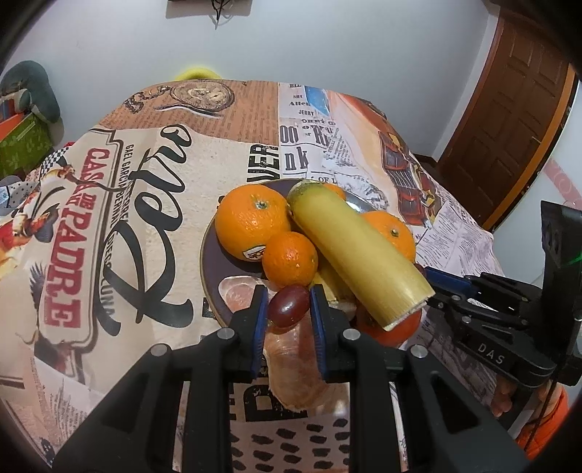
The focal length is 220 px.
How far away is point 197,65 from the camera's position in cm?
80.8

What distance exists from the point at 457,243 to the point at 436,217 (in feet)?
0.166

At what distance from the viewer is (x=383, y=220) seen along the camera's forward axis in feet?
0.544

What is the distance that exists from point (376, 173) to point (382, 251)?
0.807ft

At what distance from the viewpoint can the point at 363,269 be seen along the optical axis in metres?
0.113

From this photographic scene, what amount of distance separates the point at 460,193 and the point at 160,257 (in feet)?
7.186

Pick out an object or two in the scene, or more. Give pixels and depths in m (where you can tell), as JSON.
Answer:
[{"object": "wooden door", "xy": [509, 120]}, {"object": "yellow-green cane stalk", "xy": [358, 255], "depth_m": 0.117}, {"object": "red grape", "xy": [287, 309], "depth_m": 0.108}, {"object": "purple-brown plate", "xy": [206, 262], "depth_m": 0.156}]

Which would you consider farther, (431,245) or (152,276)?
(431,245)

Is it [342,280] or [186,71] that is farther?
[186,71]

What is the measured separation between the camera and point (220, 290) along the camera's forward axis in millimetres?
147

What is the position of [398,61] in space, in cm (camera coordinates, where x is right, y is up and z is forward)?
(70.4, 113.9, 101.2)

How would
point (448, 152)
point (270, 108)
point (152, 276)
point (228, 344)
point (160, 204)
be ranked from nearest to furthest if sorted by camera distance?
point (228, 344) → point (152, 276) → point (160, 204) → point (270, 108) → point (448, 152)

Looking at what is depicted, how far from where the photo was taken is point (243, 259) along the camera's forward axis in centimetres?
16.0

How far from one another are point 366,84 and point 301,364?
153.1cm

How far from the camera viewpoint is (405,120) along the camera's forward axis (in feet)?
4.719

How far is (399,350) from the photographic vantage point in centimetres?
6.9

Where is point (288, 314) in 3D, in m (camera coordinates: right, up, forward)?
(-0.002, -0.040, 0.107)

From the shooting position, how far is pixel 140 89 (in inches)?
30.24
